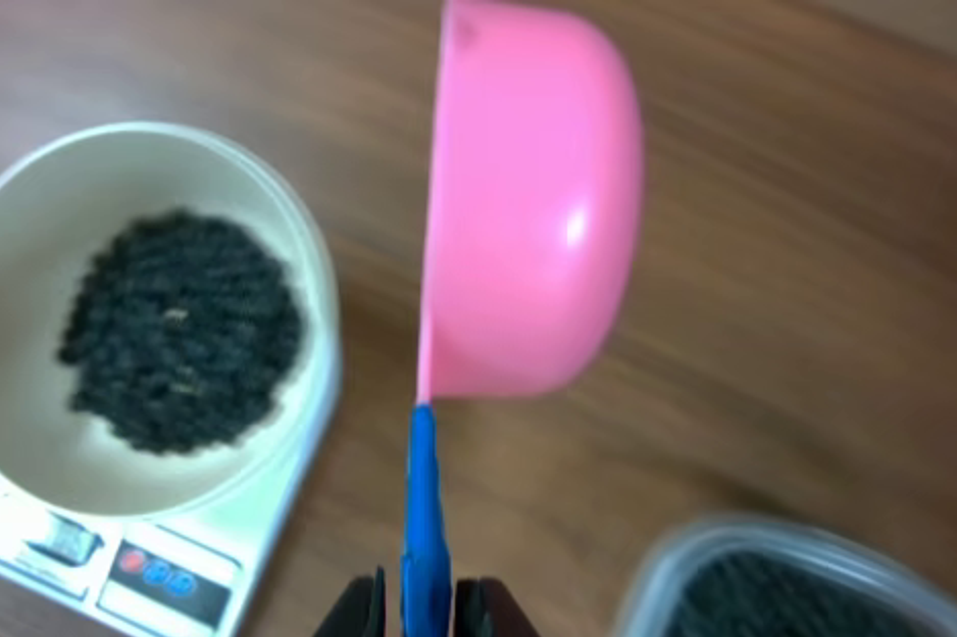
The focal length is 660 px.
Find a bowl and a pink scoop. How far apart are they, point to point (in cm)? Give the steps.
Bowl: pixel (125, 172), depth: about 30.4 cm
Pink scoop: pixel (533, 197), depth: about 10.1 cm
Difference in the image plane: about 16.9 cm
Depth difference = 30.4 - 10.1 = 20.3 cm
Total distance = sqrt(difference in the image plane^2 + depth difference^2) = sqrt(16.9^2 + 20.3^2) = 26.4 cm
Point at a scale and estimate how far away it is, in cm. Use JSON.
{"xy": [158, 578], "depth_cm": 34.5}
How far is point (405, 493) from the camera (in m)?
0.364
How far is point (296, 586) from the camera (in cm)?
36.2
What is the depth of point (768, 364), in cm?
36.4
